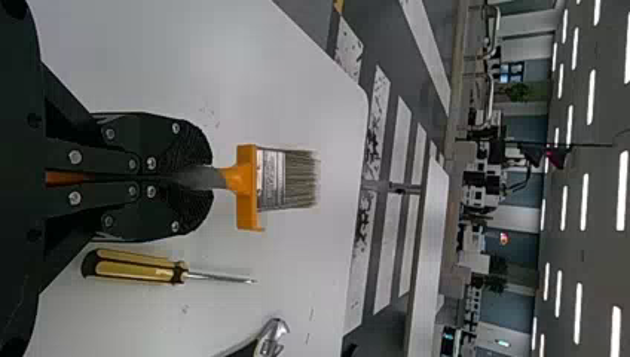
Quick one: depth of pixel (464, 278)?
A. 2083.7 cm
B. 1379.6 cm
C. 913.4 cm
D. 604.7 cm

D. 604.7 cm

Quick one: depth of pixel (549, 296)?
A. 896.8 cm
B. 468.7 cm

A. 896.8 cm

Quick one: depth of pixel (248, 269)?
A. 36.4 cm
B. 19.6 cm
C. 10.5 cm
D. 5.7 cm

A. 36.4 cm

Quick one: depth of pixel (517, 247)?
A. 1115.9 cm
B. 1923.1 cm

A. 1115.9 cm

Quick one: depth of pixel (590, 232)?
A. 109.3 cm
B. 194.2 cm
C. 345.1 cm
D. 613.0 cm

D. 613.0 cm

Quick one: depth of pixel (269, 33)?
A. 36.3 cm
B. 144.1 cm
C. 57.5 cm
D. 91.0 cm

A. 36.3 cm

